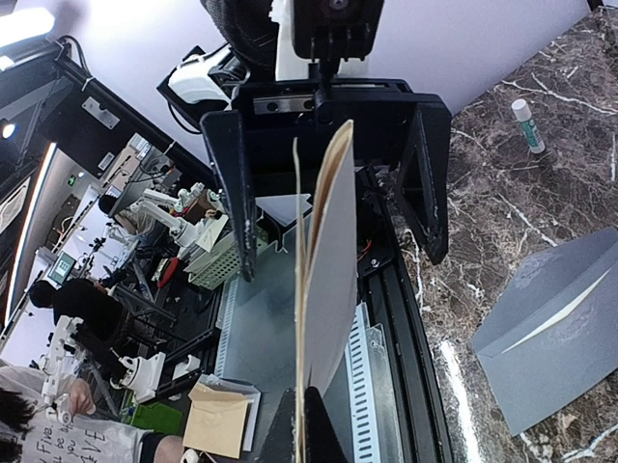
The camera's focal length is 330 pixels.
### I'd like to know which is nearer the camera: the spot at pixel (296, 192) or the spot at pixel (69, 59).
The spot at pixel (296, 192).

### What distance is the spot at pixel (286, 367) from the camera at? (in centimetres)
54.6 cm.

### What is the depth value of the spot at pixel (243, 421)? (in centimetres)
51.1 cm.

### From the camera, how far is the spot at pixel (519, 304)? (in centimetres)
30.8 cm.

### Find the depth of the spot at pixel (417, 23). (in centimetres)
53.1 cm.

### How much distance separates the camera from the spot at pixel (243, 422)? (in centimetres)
51.0 cm.

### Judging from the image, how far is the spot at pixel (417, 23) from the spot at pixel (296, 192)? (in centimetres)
55.5 cm.

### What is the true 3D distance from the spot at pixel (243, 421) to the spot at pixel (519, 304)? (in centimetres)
47.2 cm.

